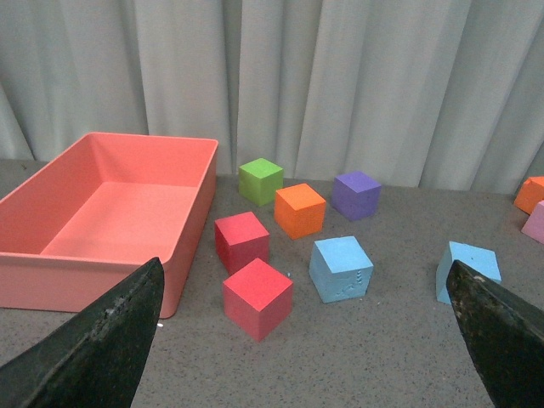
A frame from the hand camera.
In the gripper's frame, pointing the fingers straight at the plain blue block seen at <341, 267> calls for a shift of 8 centimetres to the right and 21 centimetres down.
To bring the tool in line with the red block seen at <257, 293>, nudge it left.
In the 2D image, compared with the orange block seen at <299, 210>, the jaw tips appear lower.
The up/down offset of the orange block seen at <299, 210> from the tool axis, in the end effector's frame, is 20 centimetres down.
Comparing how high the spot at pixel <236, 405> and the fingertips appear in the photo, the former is lower.
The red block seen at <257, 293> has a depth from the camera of 38 centimetres.
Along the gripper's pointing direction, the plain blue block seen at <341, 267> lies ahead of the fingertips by 25 centimetres.
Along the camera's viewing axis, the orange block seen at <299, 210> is 53 centimetres out.
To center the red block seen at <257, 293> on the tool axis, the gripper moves 2 centimetres to the left and 21 centimetres down.
